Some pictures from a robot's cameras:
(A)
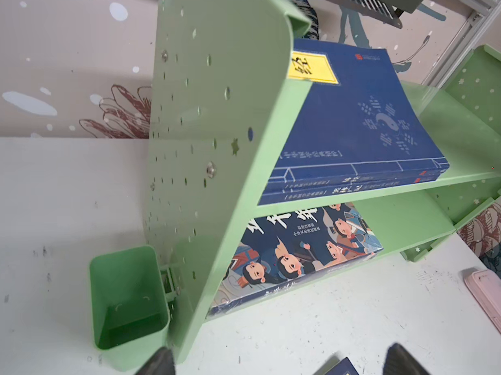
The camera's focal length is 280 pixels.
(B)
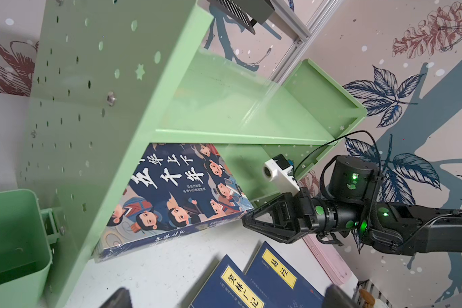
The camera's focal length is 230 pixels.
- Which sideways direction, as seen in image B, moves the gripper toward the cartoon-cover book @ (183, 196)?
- left
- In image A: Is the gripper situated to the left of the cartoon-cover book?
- yes
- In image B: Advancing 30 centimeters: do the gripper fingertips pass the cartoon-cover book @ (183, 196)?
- yes
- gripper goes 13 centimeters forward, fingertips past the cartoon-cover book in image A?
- no
